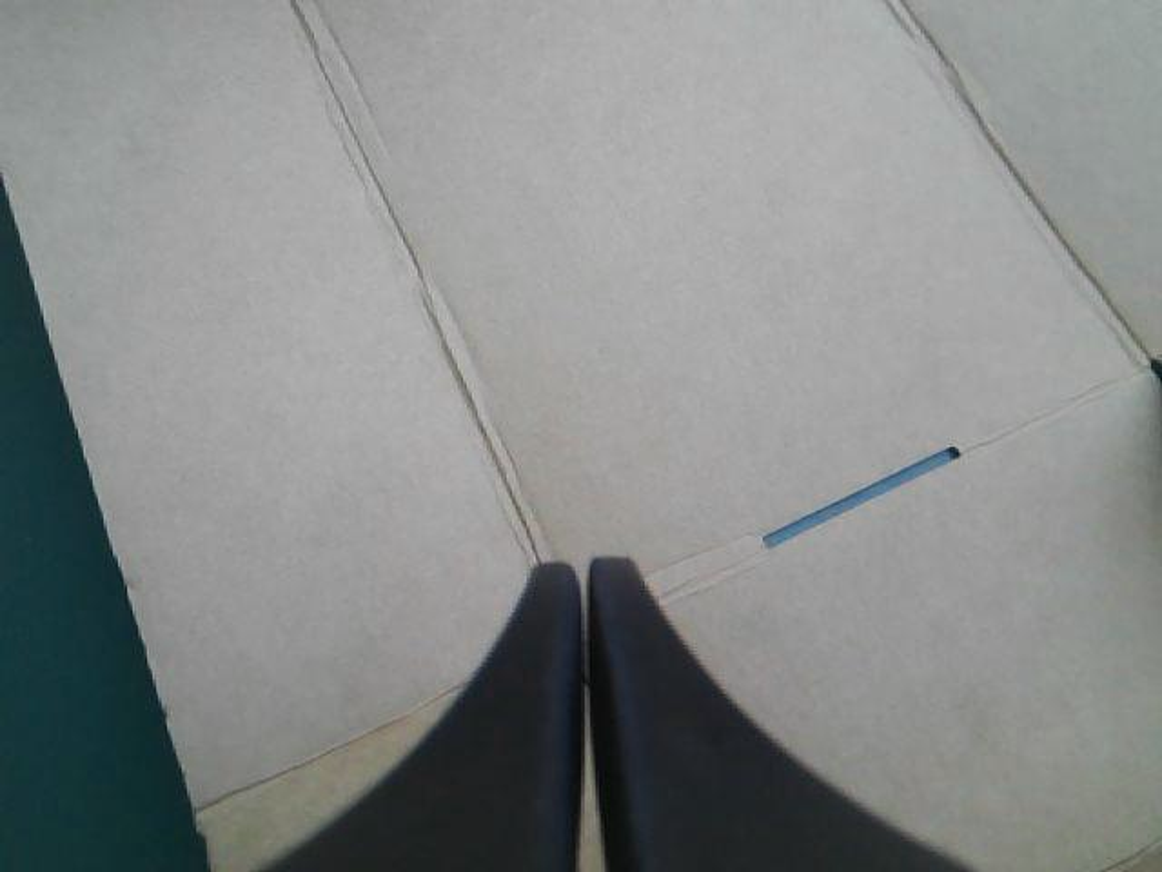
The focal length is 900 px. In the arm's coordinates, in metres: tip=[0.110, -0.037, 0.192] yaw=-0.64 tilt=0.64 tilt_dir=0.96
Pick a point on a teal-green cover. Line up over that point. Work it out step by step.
Teal-green cover: at (95, 798)
Where the gripper would land: (592, 638)
Error right in the picture ≈ -0.133 m
Error up in the picture ≈ -0.037 m
Picture right, in the arm's axes = (cos(yaw), sin(yaw)) = (cos(-0.64), sin(-0.64)) = (0.802, -0.597)
Picture up, in the arm's axes = (-sin(yaw), cos(yaw)) = (0.597, 0.802)
Move = error right × picture right + error up × picture up = -0.133 × (0.802, -0.597) + (-0.037) × (0.597, 0.802) = (-0.129, 0.050) m
New position = tip + move = (0.110, -0.037) + (-0.129, 0.050) = (-0.019, 0.013) m
Distance to move = √((-0.129)² + 0.050²) = 0.138 m
Lined up to begin with (within 0.02 m)? 0.138 ≥ 0.02, so no
